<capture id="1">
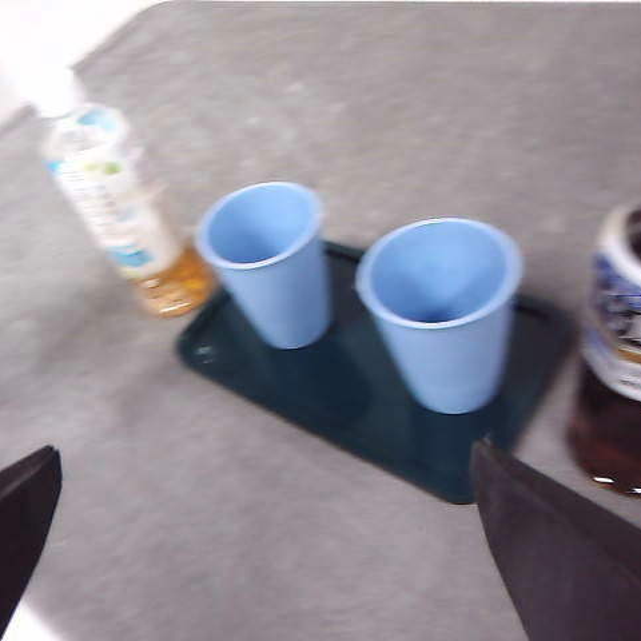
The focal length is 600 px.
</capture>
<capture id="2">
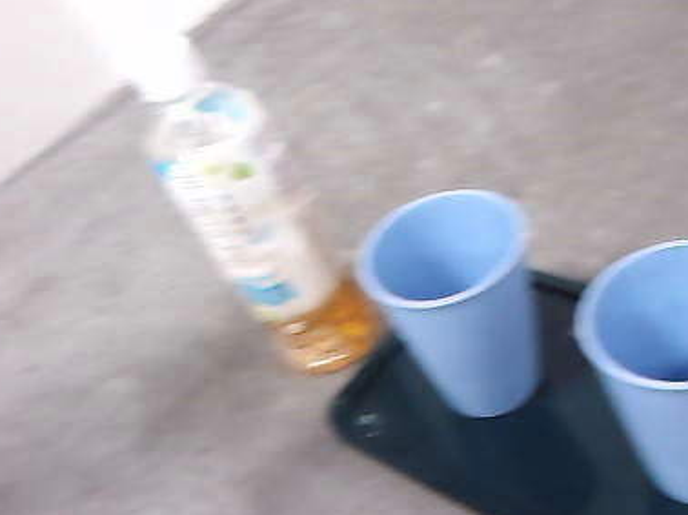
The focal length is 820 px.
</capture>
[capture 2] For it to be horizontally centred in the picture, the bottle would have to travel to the right.
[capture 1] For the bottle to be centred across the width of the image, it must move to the right.
